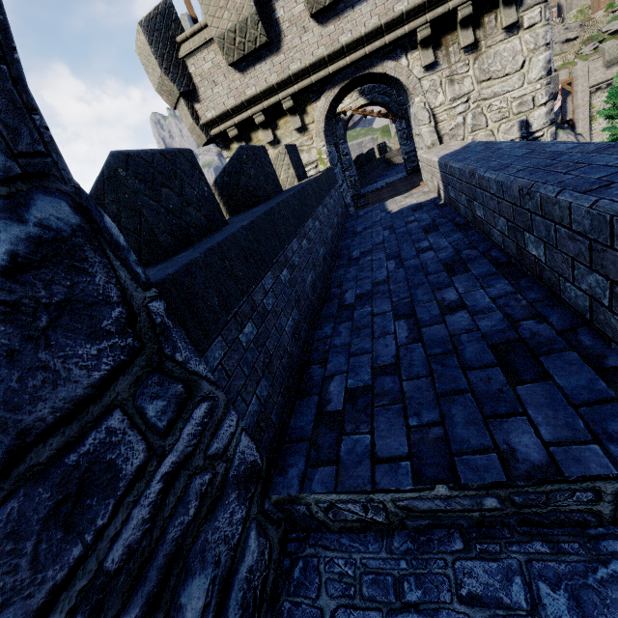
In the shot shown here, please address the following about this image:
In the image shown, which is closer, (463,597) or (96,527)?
(96,527)

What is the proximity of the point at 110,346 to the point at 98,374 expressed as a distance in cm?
14

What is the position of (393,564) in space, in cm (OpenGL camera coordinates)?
(55, -167, -202)

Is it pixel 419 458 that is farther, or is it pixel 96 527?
pixel 419 458

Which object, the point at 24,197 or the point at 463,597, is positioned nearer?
the point at 24,197

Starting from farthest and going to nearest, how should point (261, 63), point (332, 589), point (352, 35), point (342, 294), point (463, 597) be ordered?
point (261, 63) > point (352, 35) > point (342, 294) > point (332, 589) > point (463, 597)

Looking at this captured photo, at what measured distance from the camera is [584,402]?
6.59 ft

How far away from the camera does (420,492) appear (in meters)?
1.94

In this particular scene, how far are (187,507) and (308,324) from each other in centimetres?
274

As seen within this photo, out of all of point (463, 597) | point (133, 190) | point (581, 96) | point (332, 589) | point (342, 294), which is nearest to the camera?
point (463, 597)

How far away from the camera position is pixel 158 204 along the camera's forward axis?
9.77 ft

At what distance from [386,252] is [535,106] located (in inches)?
282

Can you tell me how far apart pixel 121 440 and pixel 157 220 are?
2165 millimetres

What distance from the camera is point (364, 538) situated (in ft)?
7.25

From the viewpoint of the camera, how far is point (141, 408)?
1.51 m

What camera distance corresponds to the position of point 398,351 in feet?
10.5

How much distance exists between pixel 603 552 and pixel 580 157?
10.7ft

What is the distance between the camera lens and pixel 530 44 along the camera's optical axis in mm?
8086

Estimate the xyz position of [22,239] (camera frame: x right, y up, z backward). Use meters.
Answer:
(-1.13, 0.27, -1.22)

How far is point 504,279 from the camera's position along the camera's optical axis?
358 centimetres

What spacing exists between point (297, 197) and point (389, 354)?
10.9ft

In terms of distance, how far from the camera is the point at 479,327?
3.04m

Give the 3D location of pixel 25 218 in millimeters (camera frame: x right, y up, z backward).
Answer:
(-1149, 366, -1253)
